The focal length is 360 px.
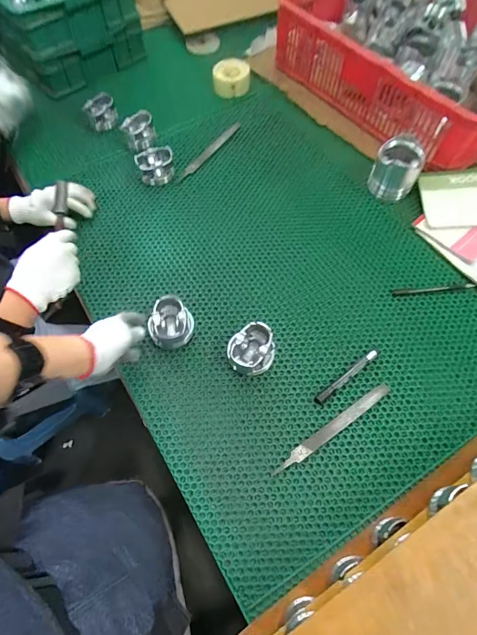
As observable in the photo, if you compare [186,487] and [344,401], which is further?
[344,401]

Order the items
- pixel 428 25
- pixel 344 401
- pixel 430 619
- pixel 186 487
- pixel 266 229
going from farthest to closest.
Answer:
pixel 428 25, pixel 266 229, pixel 344 401, pixel 186 487, pixel 430 619

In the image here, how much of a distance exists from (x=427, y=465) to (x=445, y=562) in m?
0.166

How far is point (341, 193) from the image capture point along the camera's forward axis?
81.3 centimetres

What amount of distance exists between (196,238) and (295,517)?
21.52 inches

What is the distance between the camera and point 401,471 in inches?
21.86

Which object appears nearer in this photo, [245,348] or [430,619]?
[430,619]

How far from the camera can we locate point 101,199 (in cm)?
81.7

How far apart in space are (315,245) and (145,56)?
81.4cm

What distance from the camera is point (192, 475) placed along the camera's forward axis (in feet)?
1.813

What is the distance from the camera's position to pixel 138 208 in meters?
0.805

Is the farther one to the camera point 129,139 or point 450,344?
point 129,139

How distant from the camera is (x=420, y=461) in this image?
560 millimetres

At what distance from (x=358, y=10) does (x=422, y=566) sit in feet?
3.919

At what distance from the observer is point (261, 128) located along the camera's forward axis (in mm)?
904

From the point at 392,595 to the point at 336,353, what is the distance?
13.76 inches

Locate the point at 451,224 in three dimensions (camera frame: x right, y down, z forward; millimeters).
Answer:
(424, -185, 744)

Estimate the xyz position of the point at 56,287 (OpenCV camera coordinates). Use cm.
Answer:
(-29.3, -4.8, 57.5)

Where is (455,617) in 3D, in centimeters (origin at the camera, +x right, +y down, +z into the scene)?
(23.4, 32.5, 38.7)

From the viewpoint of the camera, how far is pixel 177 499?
122.4cm

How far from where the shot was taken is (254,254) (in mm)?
746

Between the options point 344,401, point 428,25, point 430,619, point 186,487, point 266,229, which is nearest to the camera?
point 430,619

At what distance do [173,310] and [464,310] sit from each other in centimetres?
53.2
